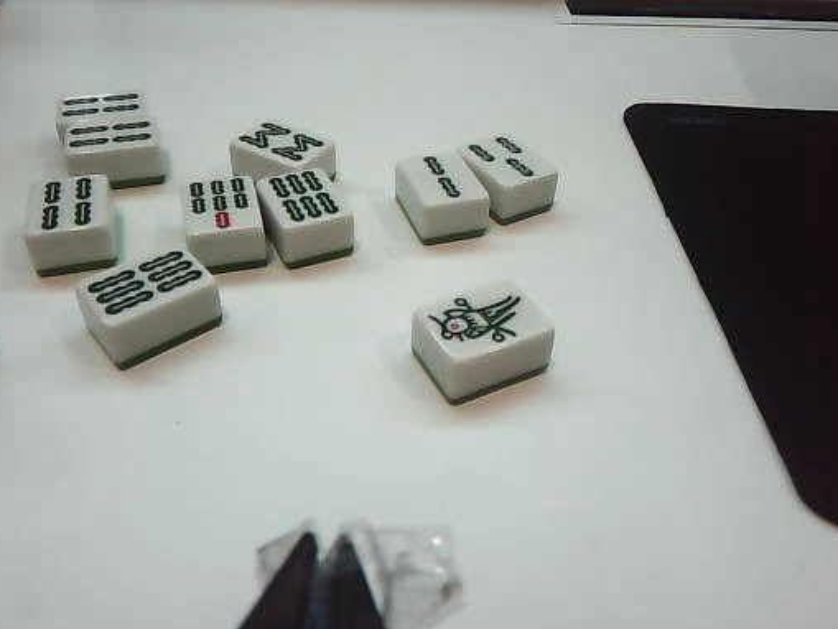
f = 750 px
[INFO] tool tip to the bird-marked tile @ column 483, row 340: 17.2 cm
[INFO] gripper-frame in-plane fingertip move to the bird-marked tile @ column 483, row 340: right: 3.8 cm; down: 7.1 cm
